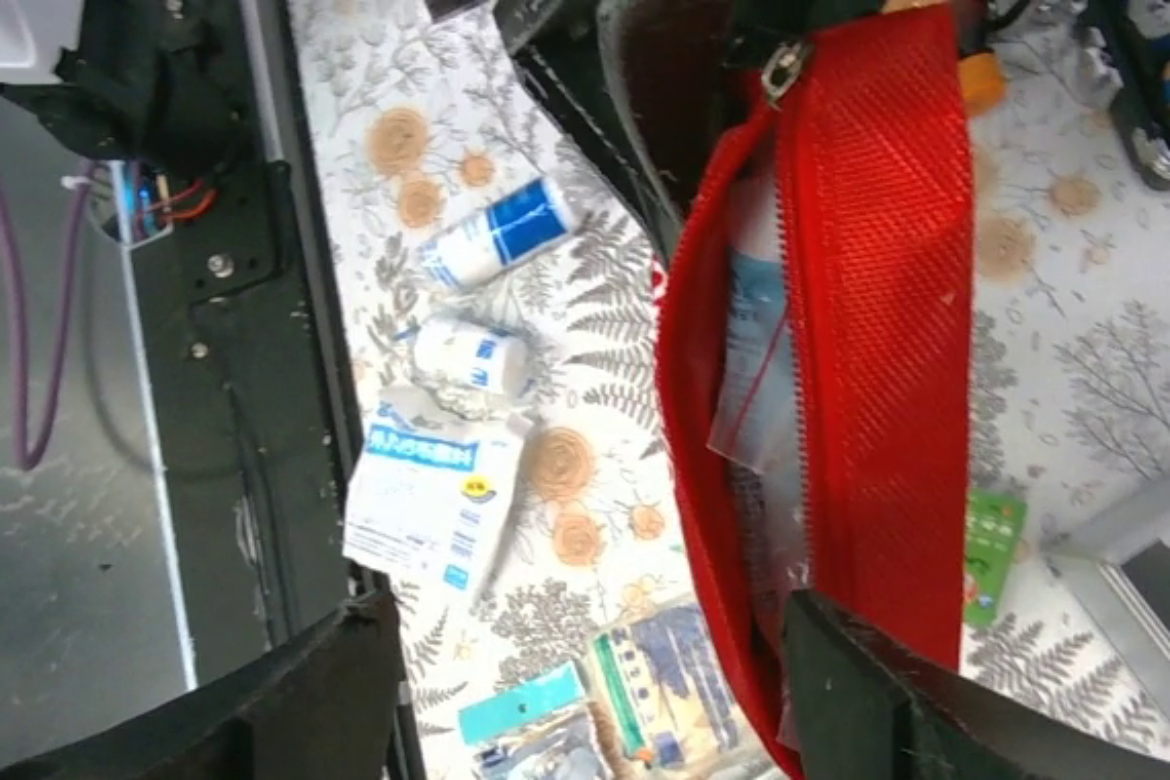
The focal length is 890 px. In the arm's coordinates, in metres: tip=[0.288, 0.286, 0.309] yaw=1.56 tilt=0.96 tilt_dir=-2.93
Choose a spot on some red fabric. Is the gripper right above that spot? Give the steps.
Red fabric: at (867, 124)
Spot straight below the gripper: (785, 567)
Gap right in the image ≈ 0.046 m
Gap up in the image ≈ 0.074 m
Image right, in the arm's axes = (cos(yaw), sin(yaw)) = (cos(1.56), sin(1.56)) = (0.011, 1.000)
Image up, in the arm's axes = (-sin(yaw), cos(yaw)) = (-1.000, 0.011)
Move = gap right × image right + gap up × image up = 0.046 × (0.011, 1.000) + 0.074 × (-1.000, 0.011) = (-0.073, 0.047) m
New position = tip + move = (0.288, 0.286) + (-0.073, 0.047) = (0.215, 0.333) m
Distance to move = √((-0.073)² + 0.047²) = 0.087 m
Lined up (within 0.02 m)? 0.087 ≥ 0.02, so no
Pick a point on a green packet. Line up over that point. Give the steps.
Green packet: at (994, 512)
Spot straight below the gripper: (785, 567)
Gap right in the image ≈ 0.095 m
Gap up in the image ≈ 0.026 m
Image right, in the arm's axes = (cos(yaw), sin(yaw)) = (cos(1.56), sin(1.56)) = (0.011, 1.000)
Image up, in the arm's axes = (-sin(yaw), cos(yaw)) = (-1.000, 0.011)
Move = gap right × image right + gap up × image up = 0.095 × (0.011, 1.000) + 0.026 × (-1.000, 0.011) = (-0.025, 0.095) m
New position = tip + move = (0.288, 0.286) + (-0.025, 0.095) = (0.263, 0.381) m
Distance to move = √((-0.025)² + 0.095²) = 0.098 m
Lined up before the move (within 0.02 m)? 0.098 ≥ 0.02, so no
